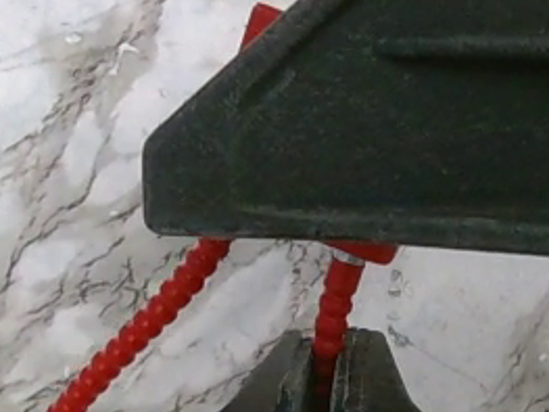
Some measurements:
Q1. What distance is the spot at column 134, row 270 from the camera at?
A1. 11.2 in.

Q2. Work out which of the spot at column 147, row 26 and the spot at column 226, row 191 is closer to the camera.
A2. The spot at column 226, row 191.

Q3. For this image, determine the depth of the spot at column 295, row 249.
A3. 11.8 in.

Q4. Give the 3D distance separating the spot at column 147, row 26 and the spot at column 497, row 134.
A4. 9.8 in.

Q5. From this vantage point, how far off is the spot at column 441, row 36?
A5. 3.8 in.

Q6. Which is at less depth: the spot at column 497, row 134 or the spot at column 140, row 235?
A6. The spot at column 497, row 134.

